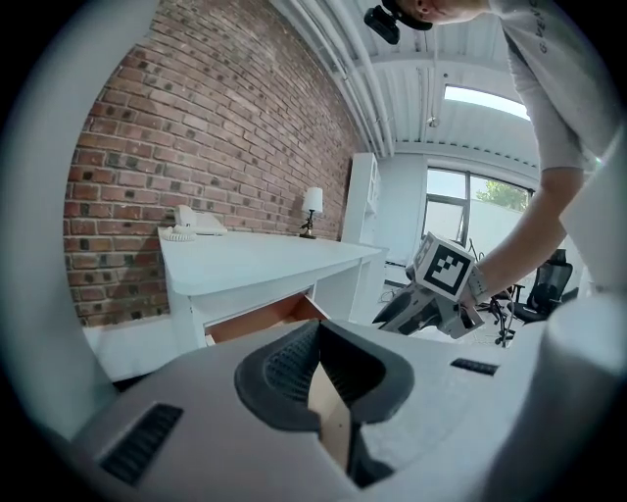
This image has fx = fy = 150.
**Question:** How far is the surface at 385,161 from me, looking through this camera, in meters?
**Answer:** 2.615m

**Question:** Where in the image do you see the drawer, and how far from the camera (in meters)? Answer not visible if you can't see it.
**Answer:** 261,319, 0.314m

